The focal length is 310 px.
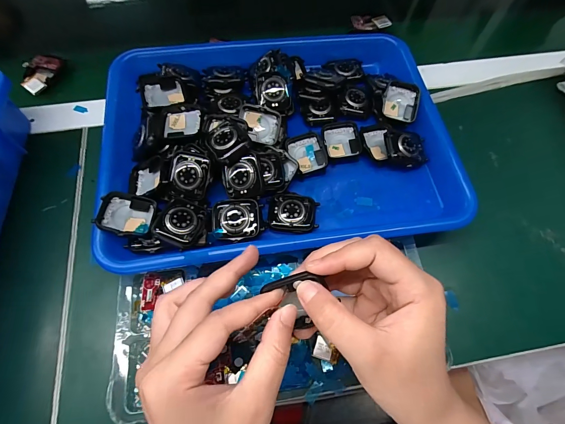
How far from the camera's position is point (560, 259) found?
0.295 metres

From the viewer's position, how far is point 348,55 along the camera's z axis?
0.382 meters

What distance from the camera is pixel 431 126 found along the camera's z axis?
0.312m

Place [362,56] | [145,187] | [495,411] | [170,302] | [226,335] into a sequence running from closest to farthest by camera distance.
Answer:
[226,335] → [170,302] → [145,187] → [362,56] → [495,411]

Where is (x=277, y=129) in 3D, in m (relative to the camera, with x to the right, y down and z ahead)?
(-0.005, -0.084, 0.314)

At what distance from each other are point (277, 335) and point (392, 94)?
27.7 cm

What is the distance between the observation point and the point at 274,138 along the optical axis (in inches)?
12.28

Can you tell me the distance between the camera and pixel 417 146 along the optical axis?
0.305 meters

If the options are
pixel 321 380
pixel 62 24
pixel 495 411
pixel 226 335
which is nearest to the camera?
pixel 226 335

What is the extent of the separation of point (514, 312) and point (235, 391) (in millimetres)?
264

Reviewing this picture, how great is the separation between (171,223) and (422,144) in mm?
253

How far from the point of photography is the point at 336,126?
0.321 m

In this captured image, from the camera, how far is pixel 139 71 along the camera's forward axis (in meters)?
0.331

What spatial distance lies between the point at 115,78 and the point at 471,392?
30.89 inches

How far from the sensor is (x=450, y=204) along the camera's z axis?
0.938ft

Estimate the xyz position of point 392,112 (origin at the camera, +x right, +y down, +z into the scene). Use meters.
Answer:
(0.116, -0.105, 0.327)

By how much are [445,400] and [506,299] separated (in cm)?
15.7

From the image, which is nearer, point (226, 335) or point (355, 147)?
point (226, 335)

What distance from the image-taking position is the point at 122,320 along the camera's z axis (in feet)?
0.811

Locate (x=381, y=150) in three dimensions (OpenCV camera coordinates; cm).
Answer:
(10.1, -6.2, 31.6)

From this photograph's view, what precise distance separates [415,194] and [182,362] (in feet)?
0.815

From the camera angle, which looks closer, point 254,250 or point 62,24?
point 254,250

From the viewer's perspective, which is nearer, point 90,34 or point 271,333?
point 271,333
